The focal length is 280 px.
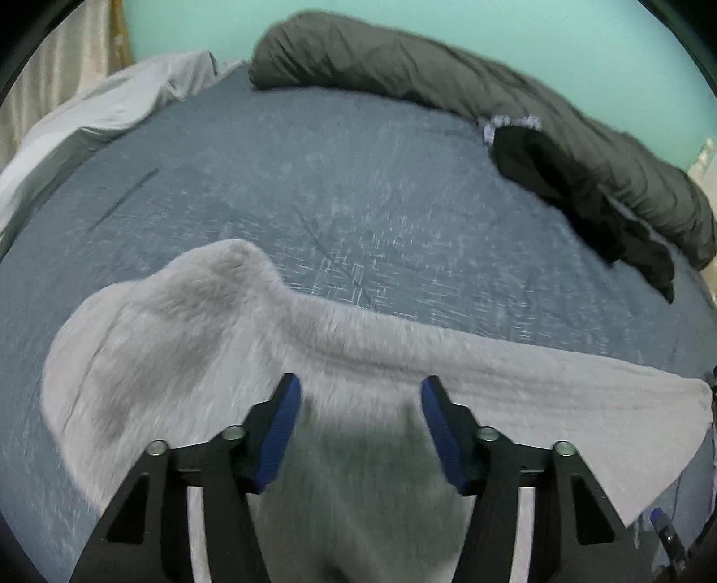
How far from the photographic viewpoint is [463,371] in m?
0.165

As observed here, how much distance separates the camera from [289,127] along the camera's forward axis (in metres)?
0.397

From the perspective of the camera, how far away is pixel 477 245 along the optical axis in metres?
0.275

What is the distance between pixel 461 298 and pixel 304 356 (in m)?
0.148

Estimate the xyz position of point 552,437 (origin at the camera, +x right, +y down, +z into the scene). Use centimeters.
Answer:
(14.5, 9.8, 15.3)

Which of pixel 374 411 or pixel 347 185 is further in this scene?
pixel 347 185

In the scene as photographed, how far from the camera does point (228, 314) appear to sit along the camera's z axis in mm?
153

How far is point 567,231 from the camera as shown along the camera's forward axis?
0.345m

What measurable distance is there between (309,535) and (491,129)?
0.708 metres

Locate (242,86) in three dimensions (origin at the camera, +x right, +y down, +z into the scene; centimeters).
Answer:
(-34.7, -65.1, 57.1)

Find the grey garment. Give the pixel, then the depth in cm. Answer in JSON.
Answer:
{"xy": [188, 341], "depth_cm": 13.2}

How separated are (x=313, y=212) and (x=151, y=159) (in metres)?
0.350

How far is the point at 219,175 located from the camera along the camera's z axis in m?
0.300

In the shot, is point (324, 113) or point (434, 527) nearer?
point (434, 527)

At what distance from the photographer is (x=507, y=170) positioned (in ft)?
1.279

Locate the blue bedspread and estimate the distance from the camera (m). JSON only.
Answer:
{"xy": [359, 189], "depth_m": 0.304}

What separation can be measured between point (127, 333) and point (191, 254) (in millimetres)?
61

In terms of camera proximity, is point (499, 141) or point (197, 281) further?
point (499, 141)

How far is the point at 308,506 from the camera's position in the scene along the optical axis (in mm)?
117
